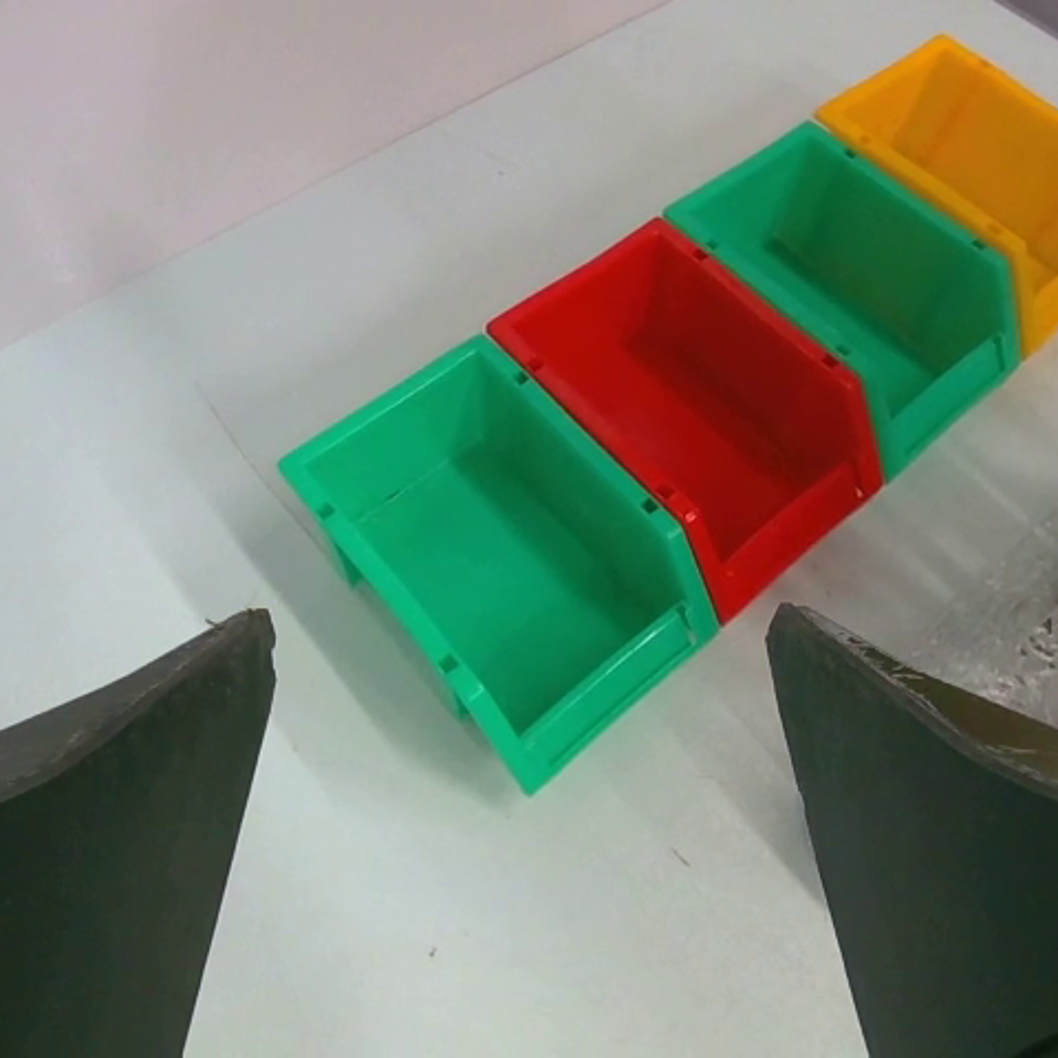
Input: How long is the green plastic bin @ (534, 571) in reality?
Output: 7.4 in
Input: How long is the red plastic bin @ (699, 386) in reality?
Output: 7.3 in
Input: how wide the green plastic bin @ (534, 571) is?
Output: 4.7 in
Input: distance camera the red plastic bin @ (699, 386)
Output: 20.0 in
